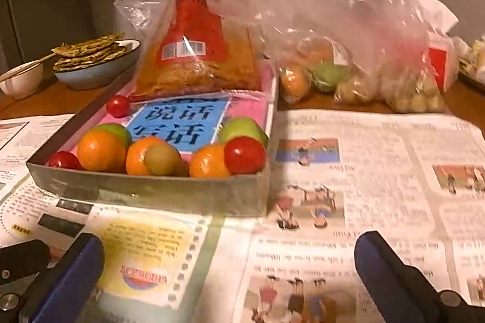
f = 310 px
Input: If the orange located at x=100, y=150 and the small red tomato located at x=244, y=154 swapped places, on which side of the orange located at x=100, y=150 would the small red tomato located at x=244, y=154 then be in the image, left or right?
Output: left
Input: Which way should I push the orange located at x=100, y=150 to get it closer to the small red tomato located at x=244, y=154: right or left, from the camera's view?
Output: right
